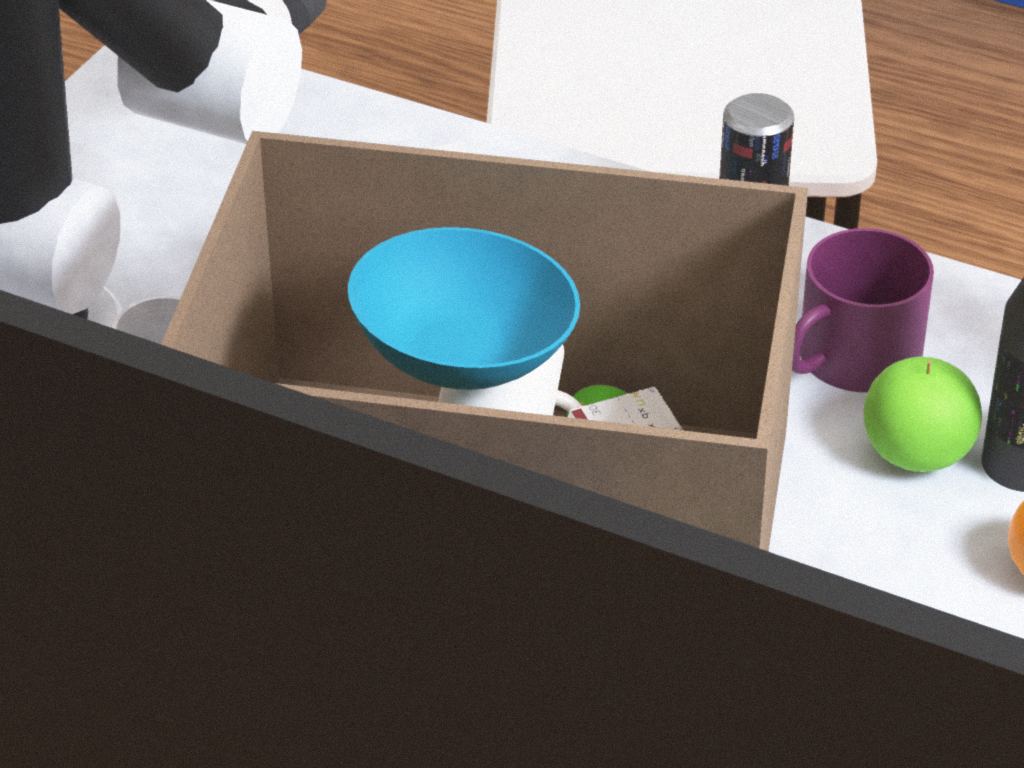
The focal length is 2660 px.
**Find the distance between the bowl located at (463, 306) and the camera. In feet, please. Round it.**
6

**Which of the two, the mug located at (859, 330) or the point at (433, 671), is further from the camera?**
mug located at (859, 330)

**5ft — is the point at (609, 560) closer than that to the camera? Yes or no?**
Yes.

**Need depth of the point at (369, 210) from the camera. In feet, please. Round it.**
6

